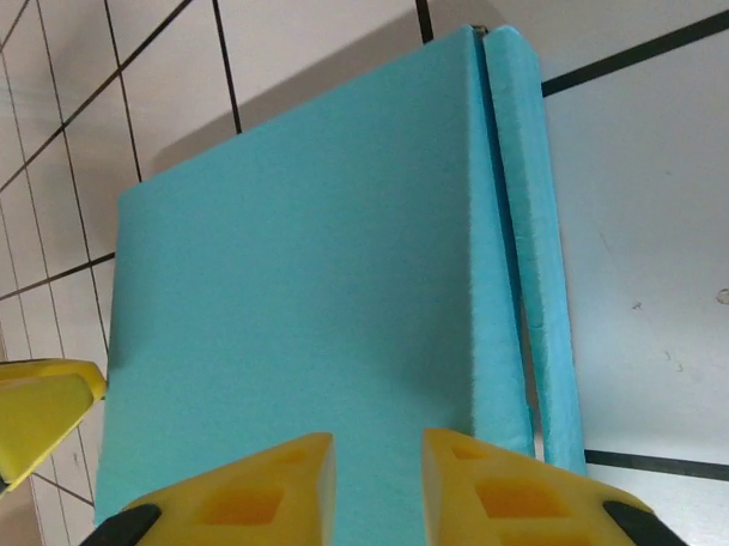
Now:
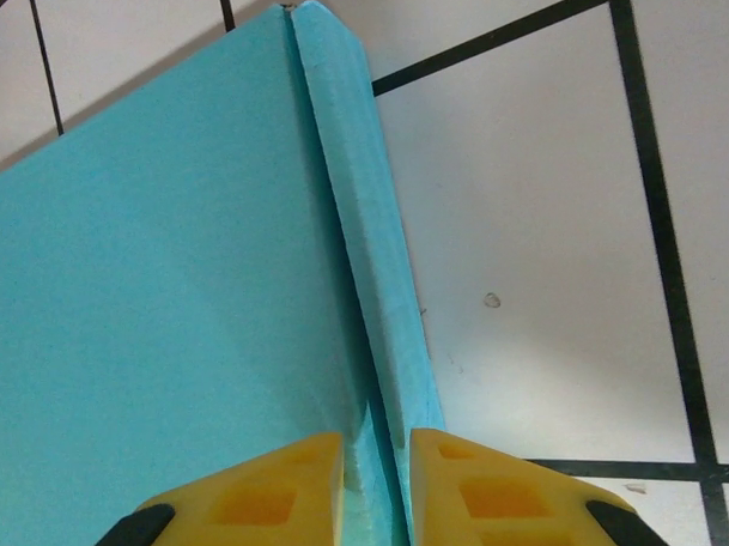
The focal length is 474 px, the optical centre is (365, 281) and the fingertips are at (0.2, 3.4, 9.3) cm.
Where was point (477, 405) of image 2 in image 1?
[694, 406]
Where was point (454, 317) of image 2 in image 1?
[677, 313]
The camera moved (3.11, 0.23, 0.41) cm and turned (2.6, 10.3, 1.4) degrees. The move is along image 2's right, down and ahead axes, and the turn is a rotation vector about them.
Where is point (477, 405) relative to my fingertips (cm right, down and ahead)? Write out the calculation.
Match in image 1: (694, 406)
Lens distortion: small
With the camera's turn undone = (694, 406) rotated by (-2.6, -10.3, -1.4) degrees = (586, 409)
Disparity in x = 586 − 477 = 109 px
Pixels from centre = 586 − 365 = 221 px
Depth = (focal length × move right − pixels from centre × move ahead) / disparity = (474 × 3.11 − 221 × 0.41) / 109 = (1474.14 − 90.61) / 109 = 1383.53 / 109 = 12.7 cm
Right of the camera = (x − centre x) × depth / focal length = (477 − 365) × 12.7 / 474 = 3.0 cm
Down from the camera = (y − centre y) × depth / focal length = (405 − 281) × 12.7 / 474 = 3.3 cm
From the fingertips = (right, down, depth) − fingertips = (3.0, 3.3, 12.7) − (0.2, 3.4, 9.3) = (2.8, -0.1, 3.4) cm
Would the fingertips close on that exact spot? no
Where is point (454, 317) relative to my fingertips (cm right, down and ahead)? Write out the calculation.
Match in image 1: (677, 313)
Lens distortion: small
With the camera's turn undone = (677, 313) rotated by (-2.6, -10.3, -1.4) degrees = (568, 325)
Disparity in x = 568 − 454 = 114 px
Pixels from centre = 568 − 365 = 203 px
Depth = (focal length × move right − pixels from centre × move ahead) / disparity = (474 × 3.11 − 203 × 0.41) / 114 = (1474.14 − 83.23) / 114 = 1390.91 / 114 = 12.2 cm
Right of the camera = (x − centre x) × depth / focal length = (454 − 365) × 12.2 / 474 = 2.3 cm
Down from the camera = (y − centre y) × depth / focal length = (317 − 281) × 12.2 / 474 = 0.9 cm
From the fingertips = (right, down, depth) − fingertips = (2.3, 0.9, 12.2) − (0.2, 3.4, 9.3) = (2.1, -2.5, 2.9) cm
Would the fingertips close on that exact spot? no
